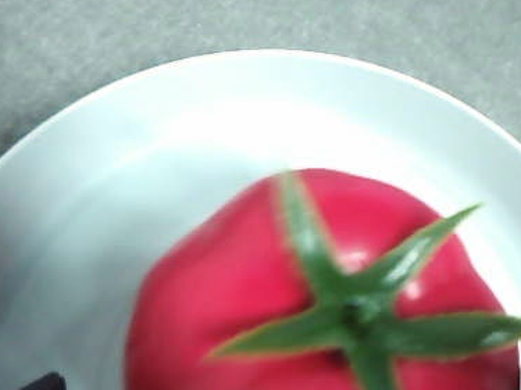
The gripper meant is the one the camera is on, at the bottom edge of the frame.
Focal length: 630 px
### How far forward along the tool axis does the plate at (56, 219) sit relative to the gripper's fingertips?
4.9 centimeters

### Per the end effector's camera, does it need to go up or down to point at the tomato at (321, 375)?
up

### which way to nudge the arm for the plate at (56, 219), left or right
left

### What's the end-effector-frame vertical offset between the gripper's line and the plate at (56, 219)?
up 1.8 centimeters

